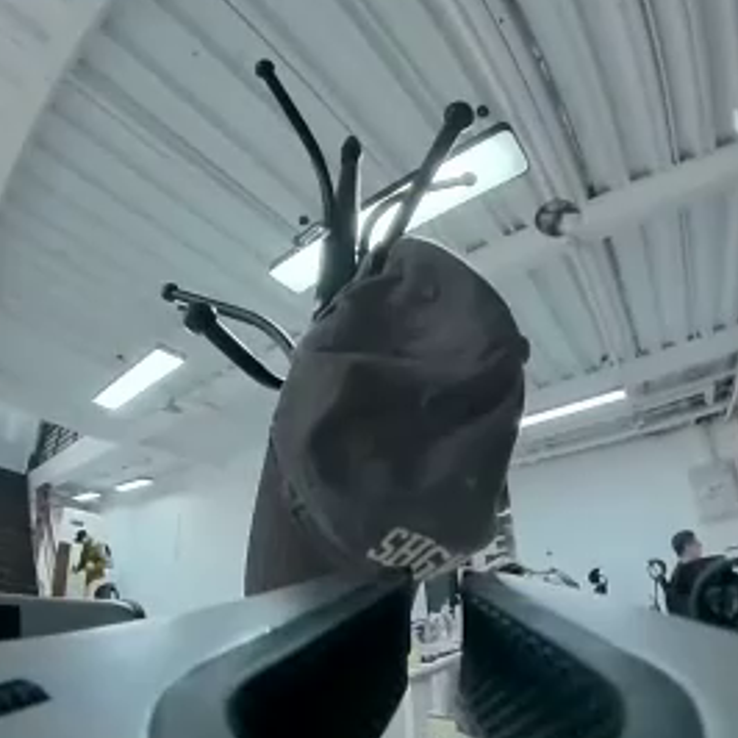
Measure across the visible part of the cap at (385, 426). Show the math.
Real size ≈ 11.6 cm
Edges: (279, 404), (510, 453)
Size in pixels = √((510 − 279)² + (453 − 404)²) = 236 px
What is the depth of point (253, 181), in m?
1.793
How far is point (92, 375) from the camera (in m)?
3.174
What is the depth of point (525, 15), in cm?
123.5
